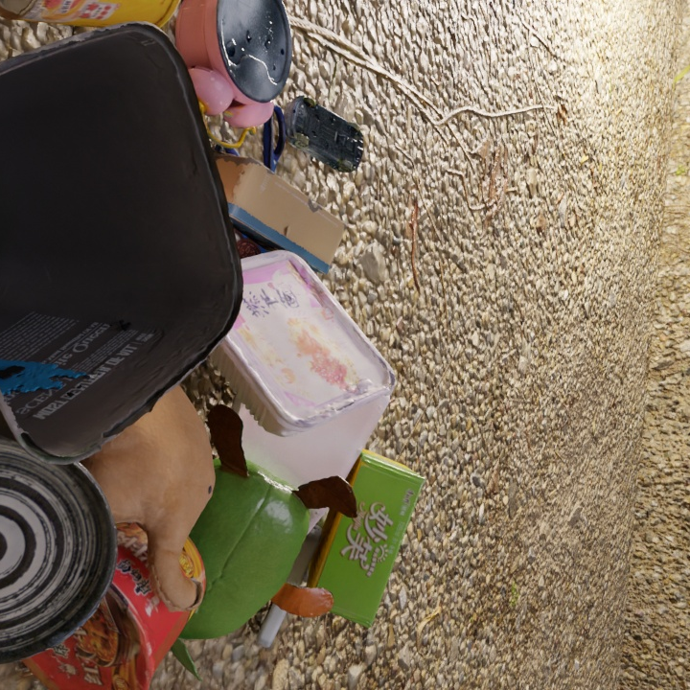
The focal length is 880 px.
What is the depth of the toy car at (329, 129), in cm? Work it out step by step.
Edge pixels: (285, 112), (362, 157)
True size parallel to the image plane ≈ 9.9 cm
Apparent size = √((362 - 285)² + (157 - 112)²) = 89 px
Depth = focal length · true size / apparent size = 880 · 9.9 / 89 = 97.9 cm
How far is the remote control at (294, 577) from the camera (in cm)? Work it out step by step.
Edge pixels: (321, 527), (259, 646)
True size parallel to the image plane ≈ 14.5 cm
Apparent size = √((321 - 259)² + (646 - 527)²) = 134 px
Depth = focal length · true size / apparent size = 880 · 14.5 / 134 = 95.2 cm
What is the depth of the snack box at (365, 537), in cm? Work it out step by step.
Edge pixels: (391, 459), (334, 614)
True size parallel to the image plane ≈ 17.8 cm
Apparent size = √((391 - 334)² + (614 - 459)²) = 165 px
Depth = focal length · true size / apparent size = 880 · 17.8 / 165 = 94.9 cm
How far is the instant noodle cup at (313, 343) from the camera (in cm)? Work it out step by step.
Edge pixels: (241, 259), (359, 404)
True size parallel to the image plane ≈ 16.3 cm
Apparent size = √((359 - 241)² + (404 - 259)²) = 187 px
Depth = focal length · true size / apparent size = 880 · 16.3 / 187 = 76.7 cm
